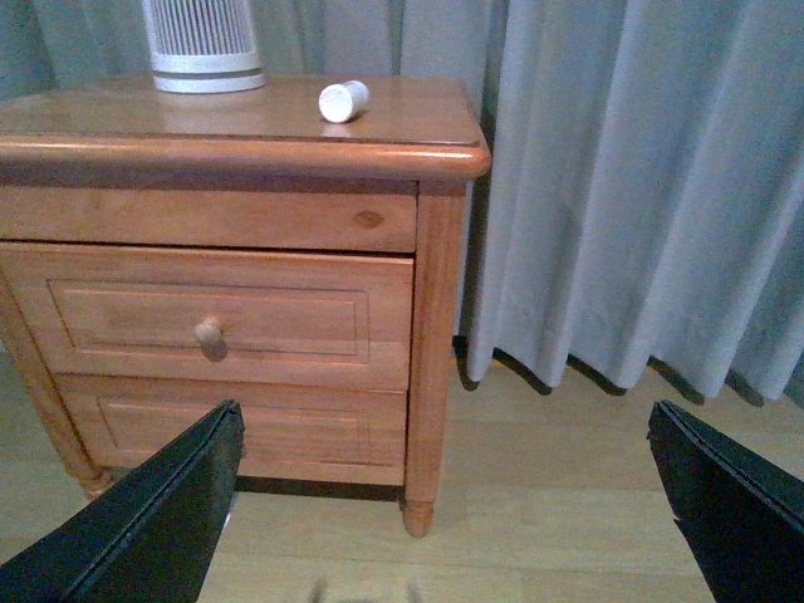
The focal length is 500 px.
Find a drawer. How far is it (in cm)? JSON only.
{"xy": [215, 320], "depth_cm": 47.5}
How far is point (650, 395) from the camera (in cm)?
91.2
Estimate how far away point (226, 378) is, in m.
0.514
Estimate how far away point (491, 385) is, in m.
0.929
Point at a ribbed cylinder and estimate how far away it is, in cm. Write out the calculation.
Position in the image: (202, 52)
Edge pixels: (148, 47), (256, 47)
Size in pixels = 256 - 148 = 108 px
Actual size ≈ 11.8 cm
Distance from the camera = focal length · actual size / size in pixels = 500 · 11.8 / 108 = 54.6 cm
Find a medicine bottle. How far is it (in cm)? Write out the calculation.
Position in the image: (342, 99)
Edge pixels: (341, 83), (347, 120)
Size in pixels = √((347 - 341)² + (120 - 83)²) = 37 px
Actual size ≈ 2.9 cm
Distance from the camera = focal length · actual size / size in pixels = 500 · 2.9 / 37 = 39.2 cm
